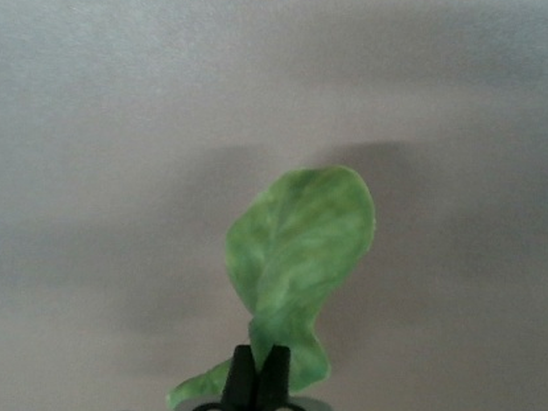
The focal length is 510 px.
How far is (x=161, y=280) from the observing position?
27.4cm

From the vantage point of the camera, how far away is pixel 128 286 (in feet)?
0.904

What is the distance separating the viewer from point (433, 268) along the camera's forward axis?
0.262 m

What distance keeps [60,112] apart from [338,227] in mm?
153

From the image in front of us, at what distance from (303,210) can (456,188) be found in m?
0.109

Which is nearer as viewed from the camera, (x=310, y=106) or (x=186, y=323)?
(x=310, y=106)

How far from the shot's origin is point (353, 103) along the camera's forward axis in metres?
0.238

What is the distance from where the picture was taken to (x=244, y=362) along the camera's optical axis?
0.148 meters

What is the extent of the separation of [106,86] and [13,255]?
105 millimetres

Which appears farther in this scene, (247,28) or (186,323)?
(186,323)

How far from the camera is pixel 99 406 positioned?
30.3 centimetres

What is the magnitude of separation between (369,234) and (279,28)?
0.108 metres

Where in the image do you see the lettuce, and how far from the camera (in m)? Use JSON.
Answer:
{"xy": [303, 250], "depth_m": 0.167}

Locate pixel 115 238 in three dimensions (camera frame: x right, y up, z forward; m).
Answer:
(-0.081, -0.017, 0.267)

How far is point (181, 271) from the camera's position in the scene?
0.890ft

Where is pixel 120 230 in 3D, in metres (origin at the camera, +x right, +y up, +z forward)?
(-0.078, -0.013, 0.265)

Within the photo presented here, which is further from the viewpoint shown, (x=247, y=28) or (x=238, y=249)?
(x=247, y=28)

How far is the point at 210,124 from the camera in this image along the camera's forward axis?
245 mm
